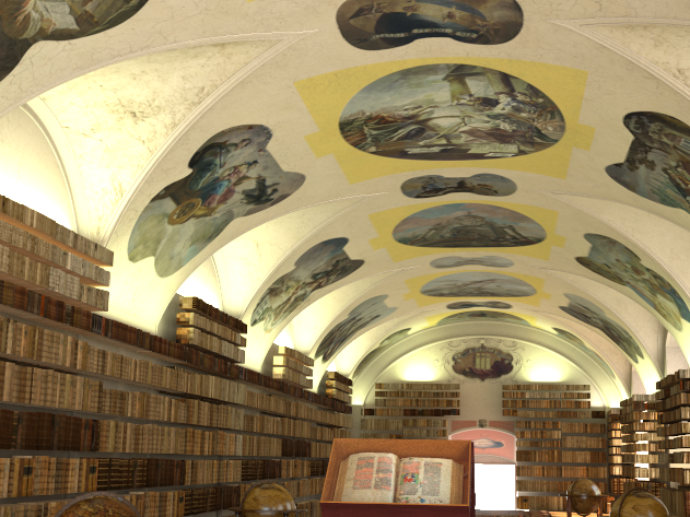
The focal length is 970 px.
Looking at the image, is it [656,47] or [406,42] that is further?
[406,42]

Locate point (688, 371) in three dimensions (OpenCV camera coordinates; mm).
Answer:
(7380, 2420, 20601)

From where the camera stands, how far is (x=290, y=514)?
15.3 metres

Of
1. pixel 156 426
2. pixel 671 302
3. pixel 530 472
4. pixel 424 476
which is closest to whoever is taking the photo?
pixel 424 476

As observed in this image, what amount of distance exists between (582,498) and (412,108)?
525 inches

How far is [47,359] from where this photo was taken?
41.6 feet

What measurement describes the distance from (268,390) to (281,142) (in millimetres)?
10709

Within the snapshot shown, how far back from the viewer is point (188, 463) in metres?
18.2

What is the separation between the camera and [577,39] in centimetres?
1272

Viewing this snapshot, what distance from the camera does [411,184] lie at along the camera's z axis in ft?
66.0

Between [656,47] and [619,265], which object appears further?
[619,265]

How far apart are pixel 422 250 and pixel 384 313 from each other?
24.3ft

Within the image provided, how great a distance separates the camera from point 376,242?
24.3 metres

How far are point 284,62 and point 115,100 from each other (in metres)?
2.45

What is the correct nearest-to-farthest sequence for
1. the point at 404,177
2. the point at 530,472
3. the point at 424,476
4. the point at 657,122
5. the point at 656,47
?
the point at 424,476
the point at 656,47
the point at 657,122
the point at 404,177
the point at 530,472

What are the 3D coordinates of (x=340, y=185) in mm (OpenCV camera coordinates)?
(-84, -1451, 19289)

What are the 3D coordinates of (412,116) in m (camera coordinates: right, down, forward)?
(1.14, -2.38, 16.32)

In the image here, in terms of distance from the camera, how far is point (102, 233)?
49.4 feet

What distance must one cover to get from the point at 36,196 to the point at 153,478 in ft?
17.4

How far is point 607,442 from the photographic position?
37.5 m

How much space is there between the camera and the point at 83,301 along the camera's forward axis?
13775 millimetres

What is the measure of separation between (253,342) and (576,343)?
17.9 metres
